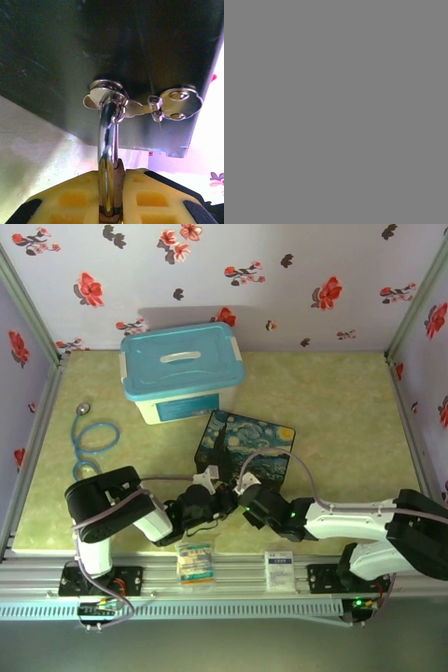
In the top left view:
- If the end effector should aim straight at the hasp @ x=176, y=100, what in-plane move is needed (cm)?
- right: 2.4 centimeters, up: 4.3 centimeters
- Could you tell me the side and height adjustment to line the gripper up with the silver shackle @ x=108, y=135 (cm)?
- left: 0.1 centimeters, up: 3.3 centimeters
